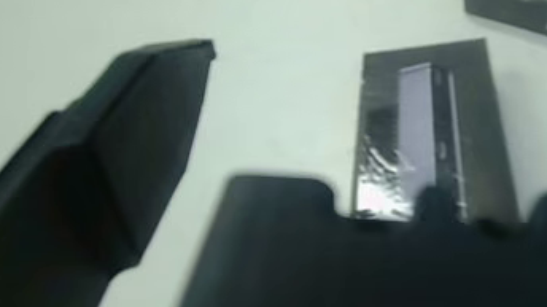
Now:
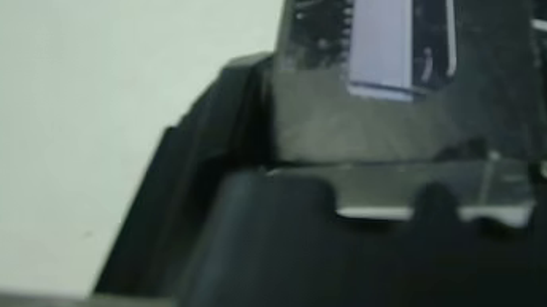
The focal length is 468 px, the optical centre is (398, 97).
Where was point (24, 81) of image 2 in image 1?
[173, 13]
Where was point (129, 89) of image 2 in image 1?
[231, 22]
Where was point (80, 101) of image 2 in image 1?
[201, 26]
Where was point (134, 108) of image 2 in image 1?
[230, 32]
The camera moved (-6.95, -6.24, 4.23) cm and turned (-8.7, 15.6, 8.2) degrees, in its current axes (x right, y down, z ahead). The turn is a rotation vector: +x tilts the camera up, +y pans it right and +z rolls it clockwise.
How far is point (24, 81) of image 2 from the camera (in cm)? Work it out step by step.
Match in image 1: (173, 13)
Lens distortion: small
Corrected for the turn = (173, 13) rotated by (8.7, -15.6, -8.2) degrees = (-46, -37)
Parallax in y = -37 - 81 = -118 px
Pixels from centre = -37 - 97 = -134 px
Depth = (focal length * move down - pixels from centre * move ahead) / parallax = (468 * (-6.24) - (-134) * 4.23) / (-118) = (-2920.32 - (-566.82)) / (-118) = -2353.5 / (-118) = 19.9 cm
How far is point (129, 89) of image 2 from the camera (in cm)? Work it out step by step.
Match in image 1: (231, 22)
Lens distortion: small
Corrected for the turn = (231, 22) rotated by (8.7, -15.6, -8.2) degrees = (40, -32)
Parallax in y = -32 - 89 = -121 px
Pixels from centre = -32 - 97 = -129 px
Depth = (focal length * move down - pixels from centre * move ahead) / parallax = (468 * (-6.24) - (-129) * 4.23) / (-121) = (-2920.32 - (-545.67)) / (-121) = -2374.65 / (-121) = 19.6 cm
